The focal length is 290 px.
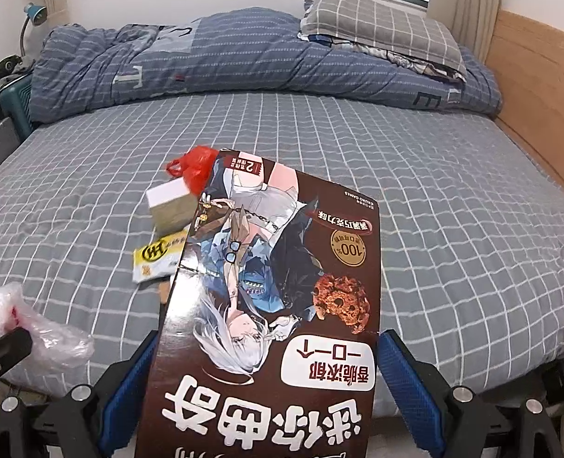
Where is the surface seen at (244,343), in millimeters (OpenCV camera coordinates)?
(-13, 40, 94)

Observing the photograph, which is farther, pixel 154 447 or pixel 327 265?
pixel 327 265

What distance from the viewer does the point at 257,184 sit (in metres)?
0.130

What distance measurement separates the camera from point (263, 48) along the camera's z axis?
0.821 meters

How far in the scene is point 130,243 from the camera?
40.1cm

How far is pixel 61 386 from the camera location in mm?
250

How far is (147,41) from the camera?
83.4 cm

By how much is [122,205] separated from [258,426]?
486 millimetres

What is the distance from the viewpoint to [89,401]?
57mm

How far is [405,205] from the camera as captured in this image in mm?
493

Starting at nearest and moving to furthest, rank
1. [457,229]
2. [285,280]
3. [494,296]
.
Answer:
1. [285,280]
2. [494,296]
3. [457,229]

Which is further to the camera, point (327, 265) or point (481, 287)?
point (481, 287)

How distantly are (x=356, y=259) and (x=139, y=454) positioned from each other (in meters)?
0.118

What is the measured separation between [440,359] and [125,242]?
481 millimetres

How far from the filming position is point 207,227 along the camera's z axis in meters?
0.112

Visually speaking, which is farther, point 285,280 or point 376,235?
point 376,235

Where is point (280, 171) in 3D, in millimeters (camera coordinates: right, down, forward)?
(-1, -28, 138)

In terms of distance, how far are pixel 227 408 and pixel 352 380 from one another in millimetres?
49

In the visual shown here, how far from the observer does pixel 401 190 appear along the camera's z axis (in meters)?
0.528

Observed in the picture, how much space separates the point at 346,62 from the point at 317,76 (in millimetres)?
118

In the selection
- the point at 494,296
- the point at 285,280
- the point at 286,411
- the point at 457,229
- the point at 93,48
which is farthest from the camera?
the point at 93,48

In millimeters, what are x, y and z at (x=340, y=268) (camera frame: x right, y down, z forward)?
(26, 17, 121)

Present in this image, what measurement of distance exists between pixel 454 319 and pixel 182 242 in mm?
393
